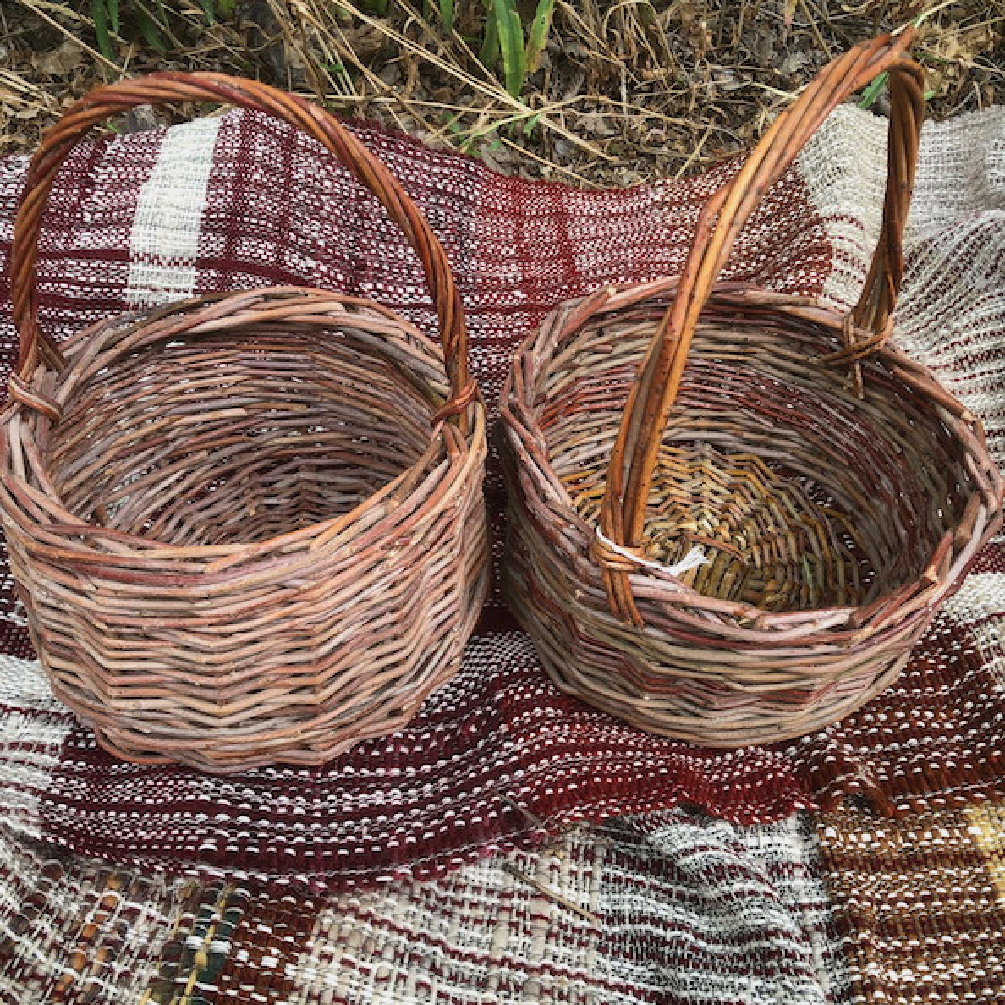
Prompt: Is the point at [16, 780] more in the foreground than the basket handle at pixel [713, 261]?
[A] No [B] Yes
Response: [A]

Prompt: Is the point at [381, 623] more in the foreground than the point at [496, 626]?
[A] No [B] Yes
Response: [B]

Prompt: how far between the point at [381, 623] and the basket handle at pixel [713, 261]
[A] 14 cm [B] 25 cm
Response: [B]

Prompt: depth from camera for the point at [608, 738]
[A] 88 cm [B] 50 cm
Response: [A]

